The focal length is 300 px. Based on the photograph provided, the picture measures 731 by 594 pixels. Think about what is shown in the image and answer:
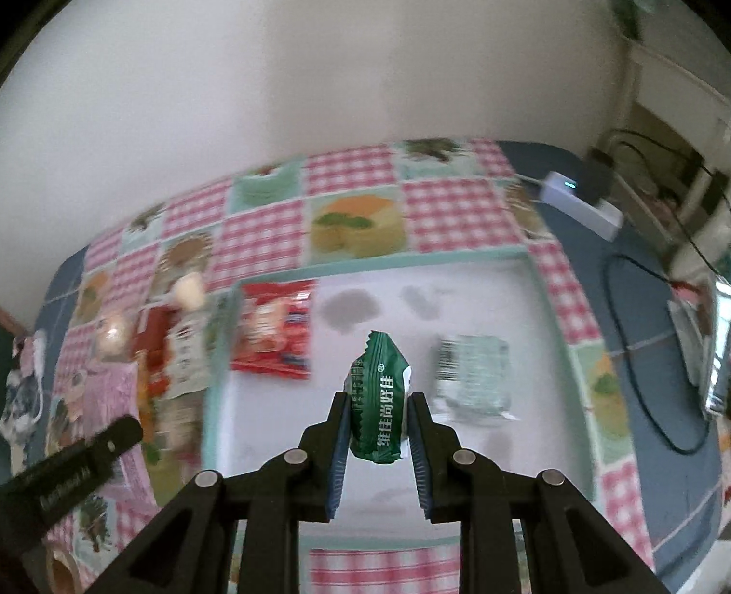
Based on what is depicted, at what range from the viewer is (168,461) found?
0.21 meters

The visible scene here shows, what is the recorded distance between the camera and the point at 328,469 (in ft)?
0.23

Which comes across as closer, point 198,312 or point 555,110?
point 198,312

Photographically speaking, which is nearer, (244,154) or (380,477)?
(380,477)

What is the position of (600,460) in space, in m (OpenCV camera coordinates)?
(0.198, 0.133, 0.162)

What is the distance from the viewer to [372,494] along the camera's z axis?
183 millimetres

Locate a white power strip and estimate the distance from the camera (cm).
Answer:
(580, 206), 29.5 cm

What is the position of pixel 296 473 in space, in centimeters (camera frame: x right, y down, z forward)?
(-1.8, 4.5, 6.6)

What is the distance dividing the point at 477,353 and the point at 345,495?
14.6 cm

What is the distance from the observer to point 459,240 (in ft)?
1.01

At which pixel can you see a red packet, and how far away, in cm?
(274, 334), 23.5 cm

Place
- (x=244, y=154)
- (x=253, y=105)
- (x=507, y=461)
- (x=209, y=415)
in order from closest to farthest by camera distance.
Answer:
(x=507, y=461), (x=209, y=415), (x=253, y=105), (x=244, y=154)

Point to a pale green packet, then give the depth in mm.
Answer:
(474, 378), 195 mm

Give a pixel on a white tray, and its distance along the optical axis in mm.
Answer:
[385,268], 275 mm

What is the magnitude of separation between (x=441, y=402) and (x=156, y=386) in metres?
0.28

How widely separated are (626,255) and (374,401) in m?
0.39

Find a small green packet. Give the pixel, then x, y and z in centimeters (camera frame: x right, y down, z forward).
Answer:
(376, 398), at (0.4, 3.7, 10.4)

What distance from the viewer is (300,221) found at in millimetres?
353

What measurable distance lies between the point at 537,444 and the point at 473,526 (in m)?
0.19

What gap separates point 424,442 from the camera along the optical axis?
0.08 metres

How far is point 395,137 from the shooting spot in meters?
0.42

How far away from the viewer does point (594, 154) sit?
0.804 feet
